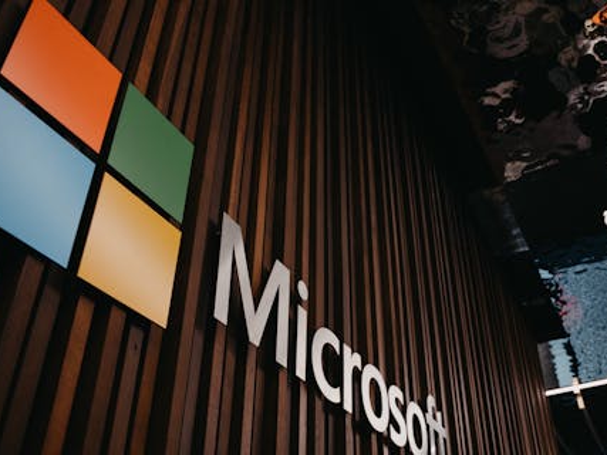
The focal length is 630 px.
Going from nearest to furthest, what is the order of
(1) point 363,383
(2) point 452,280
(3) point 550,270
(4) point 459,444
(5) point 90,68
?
1. (5) point 90,68
2. (1) point 363,383
3. (4) point 459,444
4. (2) point 452,280
5. (3) point 550,270

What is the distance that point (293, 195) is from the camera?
93.9 inches

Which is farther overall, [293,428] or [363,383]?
[363,383]

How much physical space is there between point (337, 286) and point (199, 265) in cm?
95

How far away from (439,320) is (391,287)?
829mm

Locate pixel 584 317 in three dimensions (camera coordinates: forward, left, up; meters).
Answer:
(7.16, -3.26, -1.04)

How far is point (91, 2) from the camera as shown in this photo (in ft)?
5.24

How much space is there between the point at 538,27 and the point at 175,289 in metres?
3.35

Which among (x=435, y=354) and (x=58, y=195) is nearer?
(x=58, y=195)

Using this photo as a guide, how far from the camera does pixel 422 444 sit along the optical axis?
9.43 ft

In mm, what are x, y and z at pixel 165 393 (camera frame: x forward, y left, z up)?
(1455, 317, -382)

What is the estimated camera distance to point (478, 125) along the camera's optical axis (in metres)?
4.76

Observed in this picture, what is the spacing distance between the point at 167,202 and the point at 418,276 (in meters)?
2.22

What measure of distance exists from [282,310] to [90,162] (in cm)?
84

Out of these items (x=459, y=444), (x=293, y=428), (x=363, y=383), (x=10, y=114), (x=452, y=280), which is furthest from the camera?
(x=452, y=280)

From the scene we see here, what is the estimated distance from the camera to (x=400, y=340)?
9.78 feet

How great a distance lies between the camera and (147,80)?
1727 millimetres

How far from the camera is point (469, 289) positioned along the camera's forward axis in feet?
15.4

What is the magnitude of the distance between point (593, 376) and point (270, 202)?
765cm

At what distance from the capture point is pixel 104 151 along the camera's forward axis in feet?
4.76

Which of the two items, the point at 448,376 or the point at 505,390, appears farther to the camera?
the point at 505,390

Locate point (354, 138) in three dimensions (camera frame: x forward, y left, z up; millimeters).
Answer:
(3261, -267, 463)

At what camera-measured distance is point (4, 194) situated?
1.16 m
